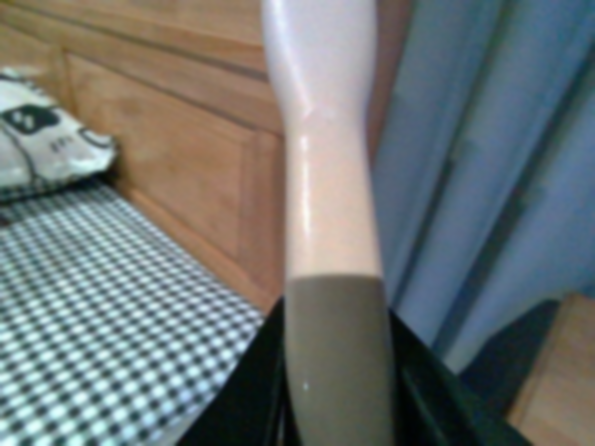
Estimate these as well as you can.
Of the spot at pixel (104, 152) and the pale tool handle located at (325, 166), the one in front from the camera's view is the pale tool handle located at (325, 166).
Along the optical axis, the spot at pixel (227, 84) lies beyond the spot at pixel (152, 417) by 6.9cm.
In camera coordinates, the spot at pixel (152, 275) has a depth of 56.7cm.
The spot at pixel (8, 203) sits 69.1cm from the camera.
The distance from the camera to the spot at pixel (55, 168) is 68.1cm.
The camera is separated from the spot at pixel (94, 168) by 70.5cm.
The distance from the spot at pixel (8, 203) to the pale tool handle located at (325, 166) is 81.3cm.
